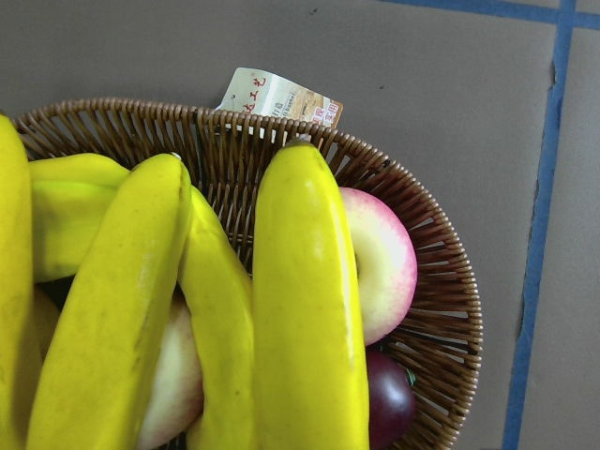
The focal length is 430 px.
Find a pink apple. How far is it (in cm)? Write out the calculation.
Position in the image: (384, 250)
Endpoints: (373, 196), (394, 327)
Size in pixels = √((394 - 373)² + (327 - 196)²) = 133 px
Physical size ≈ 6.3 cm
Depth = focal length · physical size / size in pixels = 430 · 6.3 / 133 = 20.4 cm
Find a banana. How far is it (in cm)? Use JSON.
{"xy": [95, 386], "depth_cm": 16.3}
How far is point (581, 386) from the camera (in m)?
0.27
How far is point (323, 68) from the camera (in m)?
0.28
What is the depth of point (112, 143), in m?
0.25
